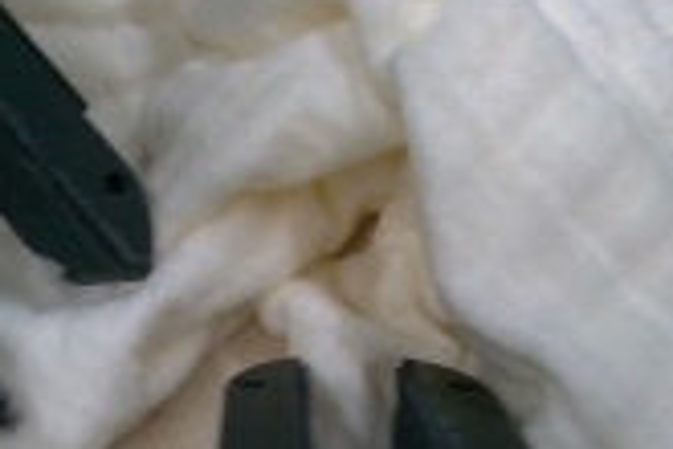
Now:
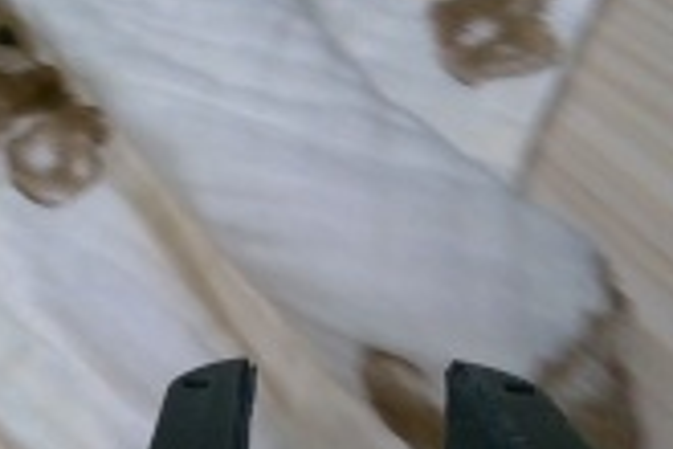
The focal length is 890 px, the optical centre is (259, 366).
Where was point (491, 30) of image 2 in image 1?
out of view
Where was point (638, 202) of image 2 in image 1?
out of view
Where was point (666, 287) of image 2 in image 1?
out of view
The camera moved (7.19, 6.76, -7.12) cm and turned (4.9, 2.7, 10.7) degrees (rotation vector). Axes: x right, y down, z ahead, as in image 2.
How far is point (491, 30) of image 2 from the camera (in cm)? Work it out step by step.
Same point in image 1: out of view, so can't triangulate
Depth by eye ≈ 18.9 cm
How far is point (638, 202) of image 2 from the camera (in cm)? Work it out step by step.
Same point in image 1: out of view, so can't triangulate
Depth by eye ≈ 16.7 cm
